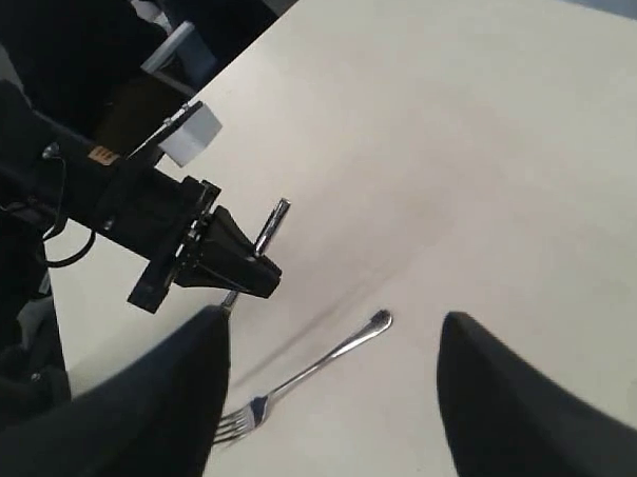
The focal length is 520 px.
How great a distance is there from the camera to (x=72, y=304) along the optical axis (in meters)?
0.709

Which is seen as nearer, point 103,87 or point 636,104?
point 636,104

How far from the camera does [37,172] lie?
370mm

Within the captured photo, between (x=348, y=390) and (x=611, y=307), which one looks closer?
(x=611, y=307)

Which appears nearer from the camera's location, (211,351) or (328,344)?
(211,351)

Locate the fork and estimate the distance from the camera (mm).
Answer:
(313, 368), 464 mm

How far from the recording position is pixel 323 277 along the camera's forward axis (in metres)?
0.508

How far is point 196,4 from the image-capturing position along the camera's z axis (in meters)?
1.544

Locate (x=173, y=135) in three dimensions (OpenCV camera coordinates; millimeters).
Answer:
(-105, -75, 373)

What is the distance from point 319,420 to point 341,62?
44.4 cm

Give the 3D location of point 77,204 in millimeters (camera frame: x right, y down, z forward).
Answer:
(-173, -25, 378)

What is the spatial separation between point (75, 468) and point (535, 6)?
23.84 inches

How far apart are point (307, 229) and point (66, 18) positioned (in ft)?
4.169

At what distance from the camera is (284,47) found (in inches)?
29.73

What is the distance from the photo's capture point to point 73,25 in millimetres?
1453

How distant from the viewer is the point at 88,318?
0.675 m

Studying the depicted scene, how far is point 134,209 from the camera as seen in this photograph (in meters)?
0.380

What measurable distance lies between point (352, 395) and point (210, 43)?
1.477 metres
